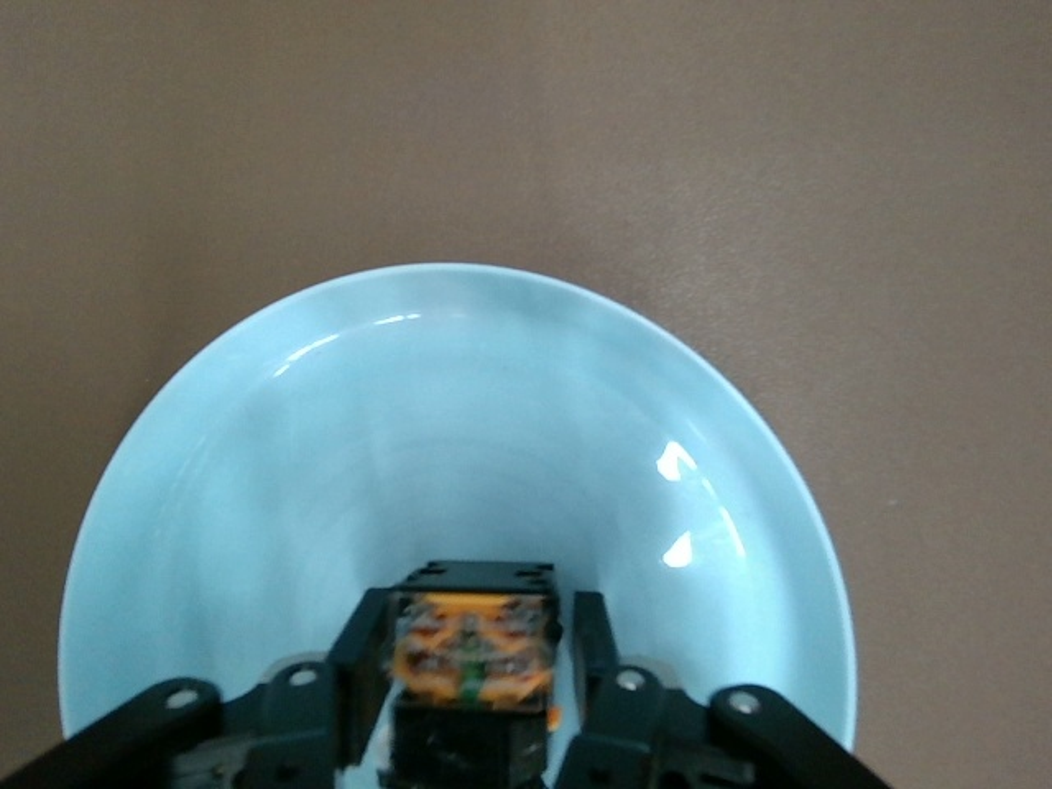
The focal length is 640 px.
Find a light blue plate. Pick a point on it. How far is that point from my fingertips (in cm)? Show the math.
Where the fingertips would meet: pixel (488, 628), depth ≈ 16.4 cm
Light blue plate: pixel (400, 418), depth ≈ 16.1 cm
Forward = object depth - fingertip depth = 16.1 - 16.4 = -0.3 cm
Right of the fingertips ≈ -2.2 cm
Down from the fingertips ≈ -5.4 cm
Total distance = √(forward² + right² + down²) = √((-0.3)² + (-2.2)² + (-5.4)²) = 5.8 cm
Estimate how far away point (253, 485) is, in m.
0.162
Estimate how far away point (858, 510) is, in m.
0.156
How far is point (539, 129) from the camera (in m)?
0.165
